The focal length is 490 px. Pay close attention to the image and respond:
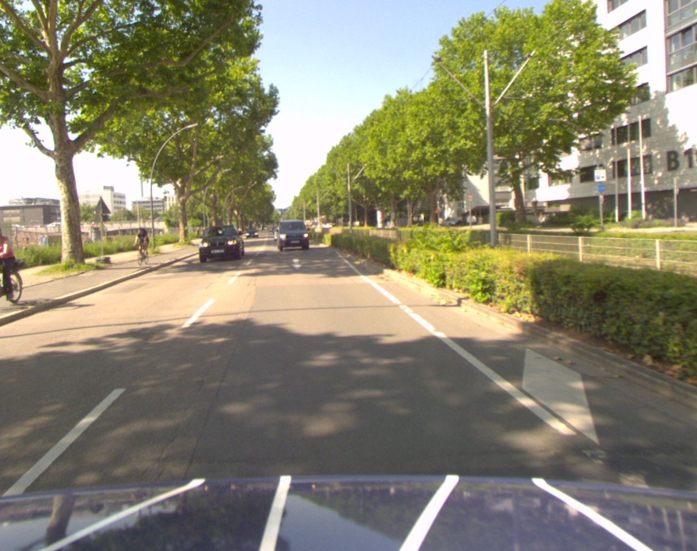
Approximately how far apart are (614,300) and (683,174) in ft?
153

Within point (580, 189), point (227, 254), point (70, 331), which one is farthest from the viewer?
point (580, 189)

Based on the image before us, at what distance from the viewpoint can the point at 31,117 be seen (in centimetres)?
1910

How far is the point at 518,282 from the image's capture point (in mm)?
7837

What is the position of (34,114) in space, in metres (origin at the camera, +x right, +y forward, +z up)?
(-13.50, 18.99, 6.85)

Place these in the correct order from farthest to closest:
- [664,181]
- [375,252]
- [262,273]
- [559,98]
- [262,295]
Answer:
[664,181] → [559,98] → [375,252] → [262,273] → [262,295]

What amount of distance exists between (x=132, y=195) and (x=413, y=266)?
118ft

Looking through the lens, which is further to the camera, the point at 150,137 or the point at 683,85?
the point at 683,85

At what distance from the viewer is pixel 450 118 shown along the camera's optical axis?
134 ft

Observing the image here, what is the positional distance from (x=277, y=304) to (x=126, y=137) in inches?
1295

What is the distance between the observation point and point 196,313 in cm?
956

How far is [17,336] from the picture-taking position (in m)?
8.16

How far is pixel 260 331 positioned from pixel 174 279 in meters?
9.52

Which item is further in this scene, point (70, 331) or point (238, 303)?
point (238, 303)

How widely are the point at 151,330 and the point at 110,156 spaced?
40.4 metres

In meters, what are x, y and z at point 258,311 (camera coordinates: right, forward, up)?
(-1.82, 9.49, -0.68)

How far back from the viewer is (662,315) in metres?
5.13

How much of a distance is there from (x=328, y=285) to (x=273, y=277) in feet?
9.74

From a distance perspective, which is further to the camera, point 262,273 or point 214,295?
point 262,273

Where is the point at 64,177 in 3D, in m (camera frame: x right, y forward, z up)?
(-11.17, 17.70, 3.76)

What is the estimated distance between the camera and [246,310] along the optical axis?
981 centimetres

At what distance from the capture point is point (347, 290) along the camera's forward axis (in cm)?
1236

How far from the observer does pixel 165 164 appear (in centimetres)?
3738
